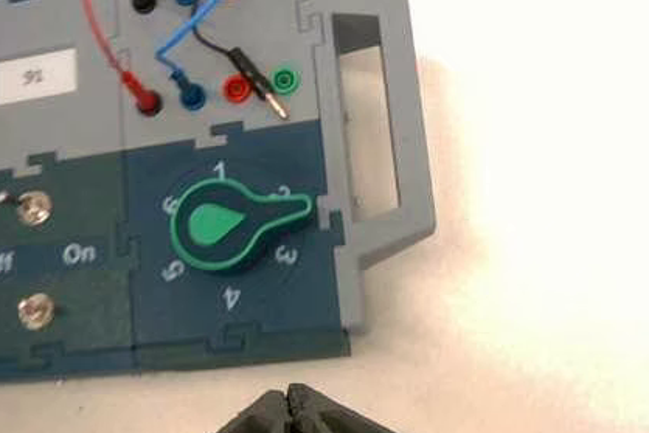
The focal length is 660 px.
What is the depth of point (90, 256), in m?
0.328
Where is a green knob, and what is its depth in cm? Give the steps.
Pixel: (227, 221)
Edge pixels: (231, 269), (247, 188)
Apparent span = √((247 − 231)² + (269 − 188)²) = 83 px
Actual span ≈ 3.7 cm
Distance from the camera = focal length × actual span ÷ apparent span = 660 × 3.7 ÷ 83 = 29.4 cm
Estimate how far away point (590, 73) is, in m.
0.373
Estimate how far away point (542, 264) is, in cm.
36.6
